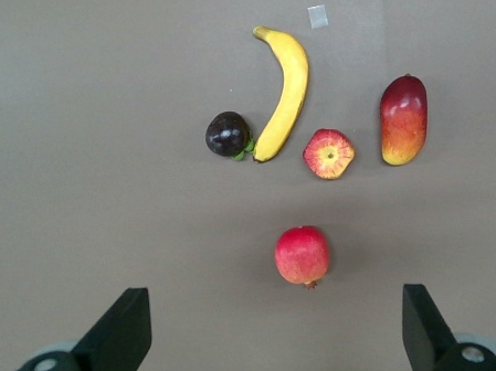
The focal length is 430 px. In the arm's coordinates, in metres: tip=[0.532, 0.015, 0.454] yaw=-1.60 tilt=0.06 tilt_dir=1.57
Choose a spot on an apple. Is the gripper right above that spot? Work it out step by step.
Apple: at (328, 154)
Spot straight below the gripper: (316, 153)
Offset right in the picture ≈ 0.016 m
Offset up in the picture ≈ 0.000 m
Picture right, in the arm's axes = (cos(yaw), sin(yaw)) = (cos(-1.60), sin(-1.60)) = (-0.029, -1.000)
Picture up, in the arm's axes = (-sin(yaw), cos(yaw)) = (1.000, -0.029)
Move = offset right × picture right + offset up × picture up = 0.016 × (-0.029, -1.000) + 0.000 × (1.000, -0.029) = (0.000, -0.016) m
Target = tip + move = (0.532, 0.015) + (0.000, -0.016) = (0.532, -0.001) m
Distance to move = √(0.000² + (-0.016)²) = 0.016 m
Lined up (within 0.02 m)? 0.016 < 0.02, so yes
